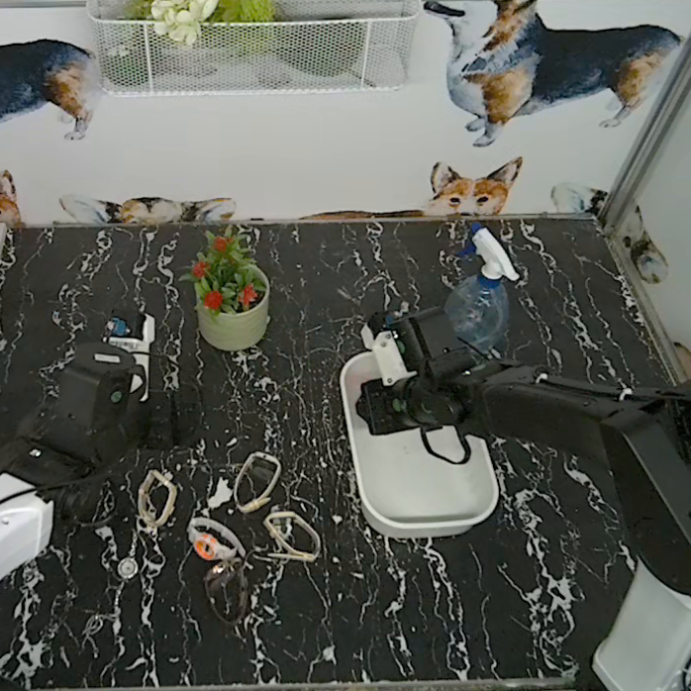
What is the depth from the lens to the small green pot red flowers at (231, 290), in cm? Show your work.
Edge pixels: (194, 290), (268, 290)
True size: about 10.3 cm
Apparent size = 268 - 194 = 74 px
Focal length: about 740 px
Distance = focal length * true size / apparent size = 740 * 10.3 / 74 = 103.0 cm
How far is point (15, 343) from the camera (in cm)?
109.3
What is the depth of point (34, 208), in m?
1.260
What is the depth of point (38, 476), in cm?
60.2
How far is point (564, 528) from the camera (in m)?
0.911
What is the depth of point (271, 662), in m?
0.810
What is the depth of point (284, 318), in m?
1.118
